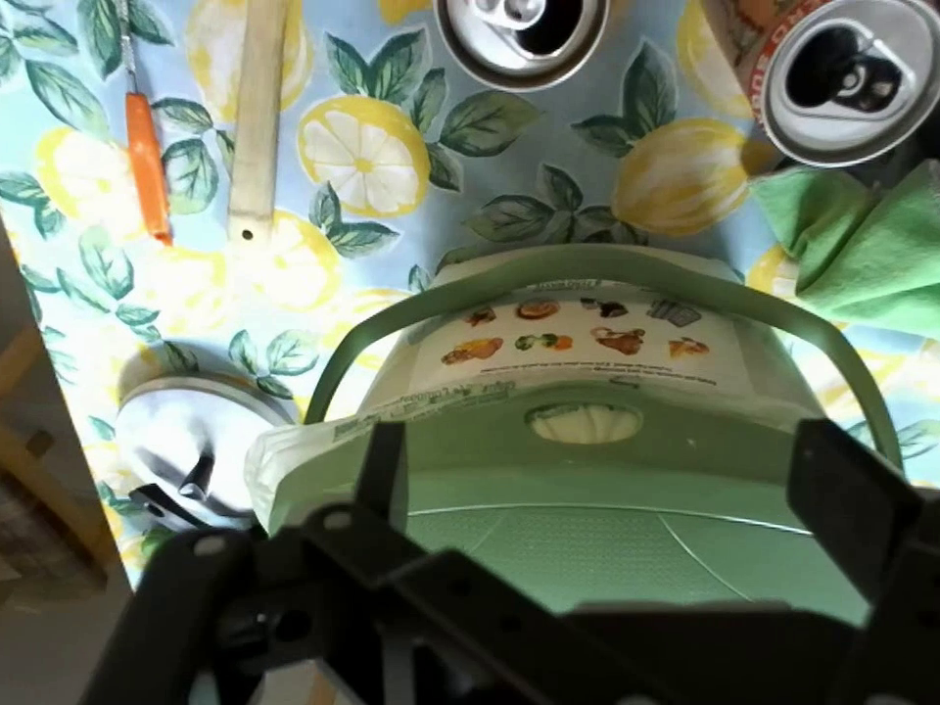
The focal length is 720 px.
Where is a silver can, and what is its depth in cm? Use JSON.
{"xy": [523, 42], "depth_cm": 22.7}
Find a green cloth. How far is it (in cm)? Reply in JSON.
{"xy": [897, 275], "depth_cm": 37.7}
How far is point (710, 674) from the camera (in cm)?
8.5
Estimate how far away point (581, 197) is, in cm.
42.0
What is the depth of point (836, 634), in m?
0.092
